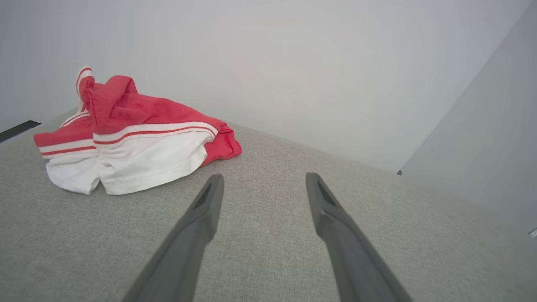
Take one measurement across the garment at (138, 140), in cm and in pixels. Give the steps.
True size ~ 13.4 cm
Endpoints: (113, 194), (159, 98)
Size in the image = sqrt((159 - 113)**2 + (194 - 98)**2) = 106 px
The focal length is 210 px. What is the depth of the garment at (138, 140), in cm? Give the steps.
Distance = focal length * true size / size in the image = 210 * 13.4 / 106 = 26.5 cm
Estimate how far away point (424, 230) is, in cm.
30.9
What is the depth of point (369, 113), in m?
0.63
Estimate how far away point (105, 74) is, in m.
0.63
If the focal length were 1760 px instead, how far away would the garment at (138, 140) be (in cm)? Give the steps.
Distance = focal length * true size / size in the image = 1760 * 13.4 / 106 = 222.5 cm
